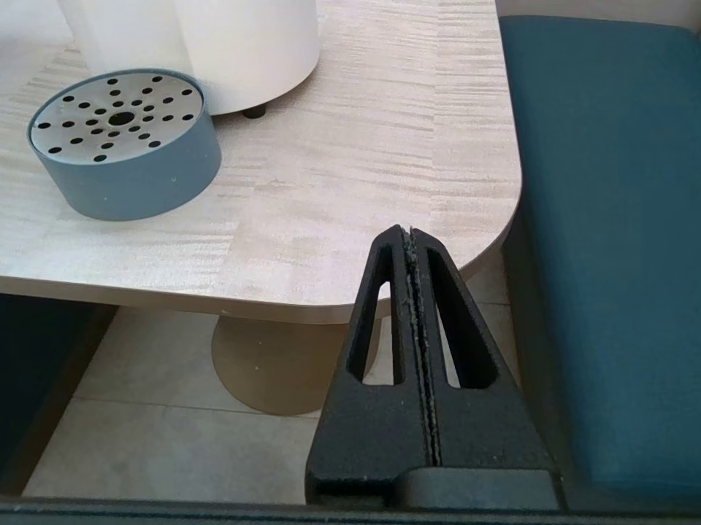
(1) How much larger is the depth of the spot at pixel [610, 52] than that of the spot at pixel [86, 178]? (Unit: millimetres) A rough figure will do.
Solution: approximately 773 mm
(2) Is the round grey drip tray at pixel [123, 143] in excess of 700 mm from the lens? (yes/no)
Solution: no
(3) Tell me which of the spot at pixel [571, 400] and the spot at pixel [215, 160] sits nearer to the lens.
Solution: the spot at pixel [215, 160]
